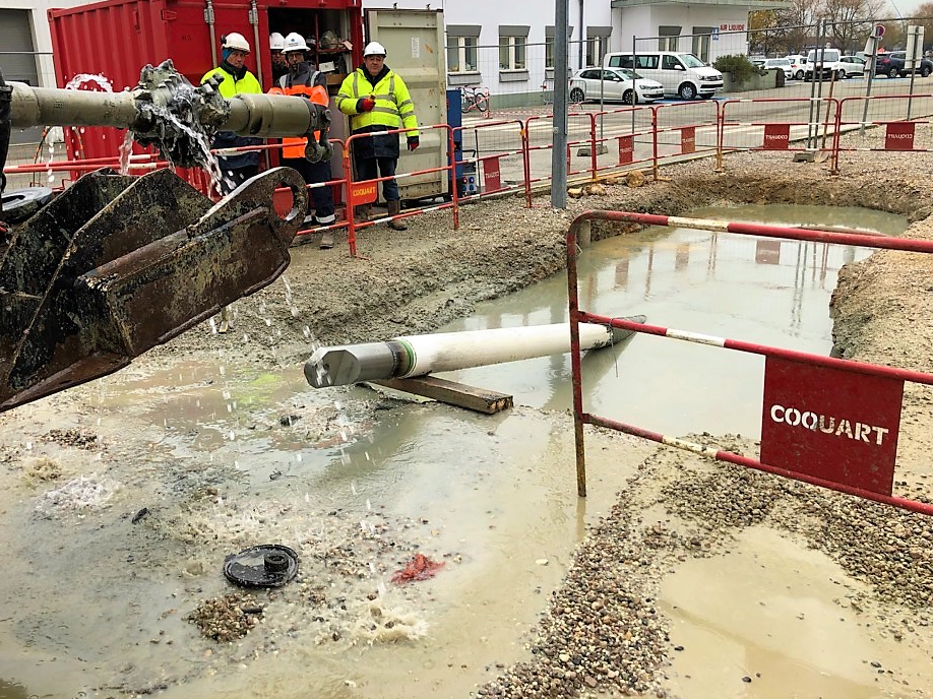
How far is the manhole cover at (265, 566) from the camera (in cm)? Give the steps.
Endpoints: (223, 566), (299, 566)
Real size ≈ 30.3 cm
Apparent size = 299 − 223 = 76 px
Focal length ≈ 860 px
Depth = focal length × real size / apparent size = 860 × 30.3 / 76 = 342.9 cm
